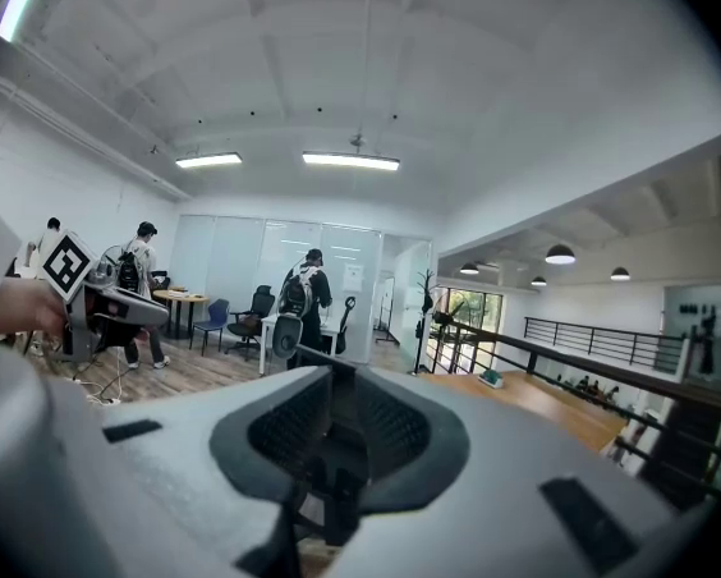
Input: the camera and point (x=315, y=255) less than 4.5 m apart? (Y/N)
Output: Y
Input: For this image, determine the depth of point (x=404, y=226).
Output: Point (x=404, y=226) is at a depth of 3.28 m.
Input: Let me know the depth of point (x=302, y=179).
Output: Point (x=302, y=179) lies at roughly 3.11 m from the camera.
Input: Checking: how far is point (x=249, y=266) from my camera right now?
Output: Point (x=249, y=266) sits 3.07 m from the camera.
